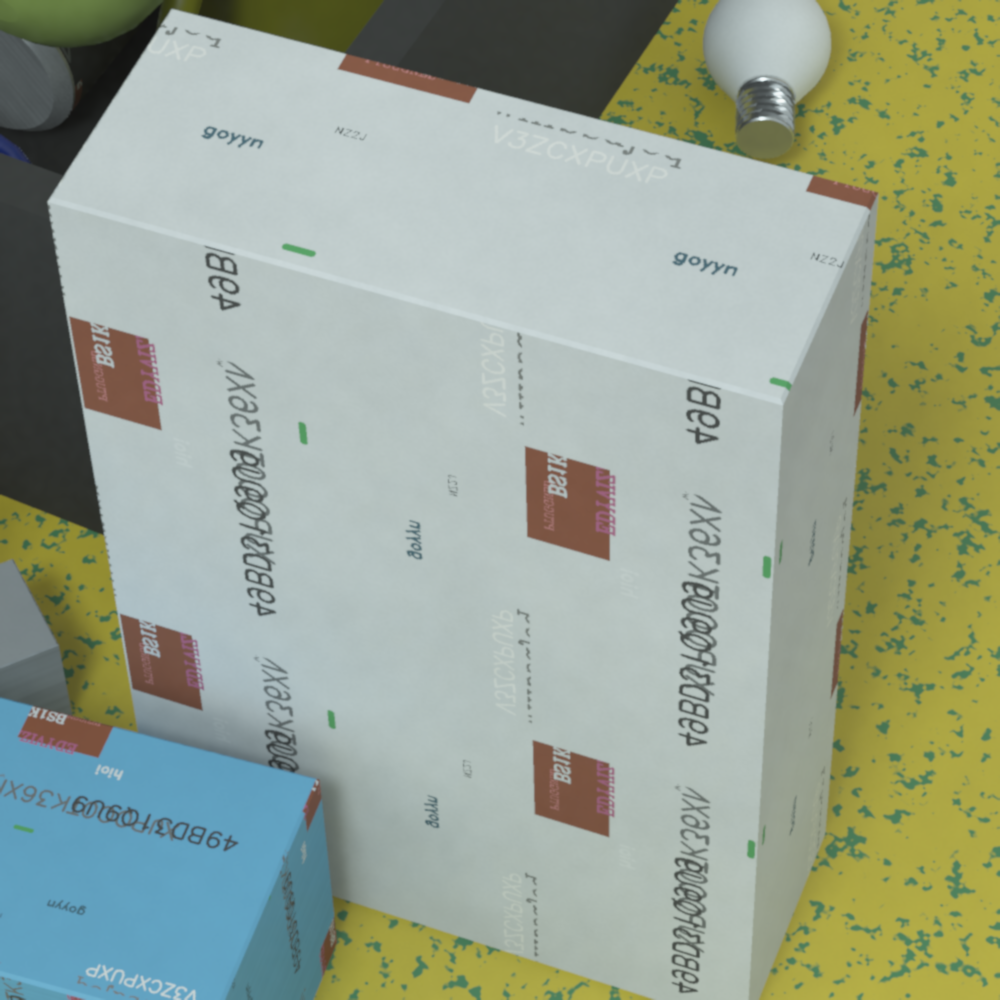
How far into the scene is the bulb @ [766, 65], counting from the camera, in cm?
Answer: 101.9cm
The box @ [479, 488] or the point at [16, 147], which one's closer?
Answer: The box @ [479, 488]
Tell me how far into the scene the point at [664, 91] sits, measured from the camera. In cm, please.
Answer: 105.4cm
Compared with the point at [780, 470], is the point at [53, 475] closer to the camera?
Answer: No
